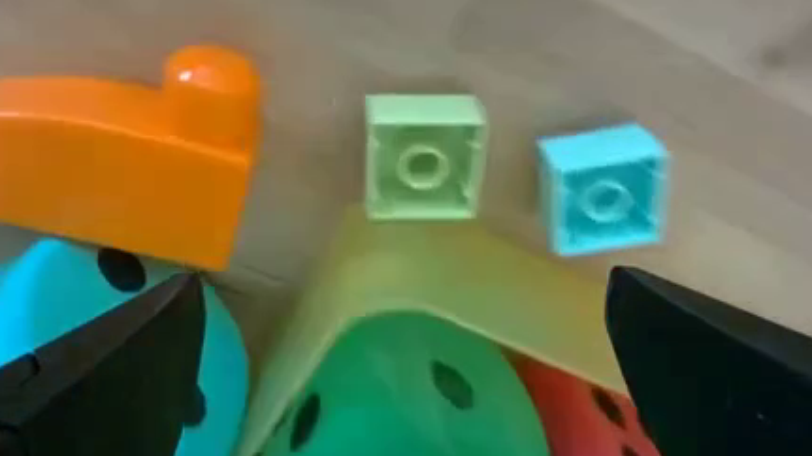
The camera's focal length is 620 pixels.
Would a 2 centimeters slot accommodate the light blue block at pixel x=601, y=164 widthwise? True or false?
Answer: False
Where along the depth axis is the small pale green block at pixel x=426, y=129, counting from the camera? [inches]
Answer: 6.8 inches
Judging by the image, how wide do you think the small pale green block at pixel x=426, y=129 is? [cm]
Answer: 3.3 centimeters
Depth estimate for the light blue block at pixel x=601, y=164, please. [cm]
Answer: 17.6 centimeters
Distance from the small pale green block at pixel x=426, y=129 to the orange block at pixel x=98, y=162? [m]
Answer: 0.088 meters
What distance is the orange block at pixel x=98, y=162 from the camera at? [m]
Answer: 0.161 meters
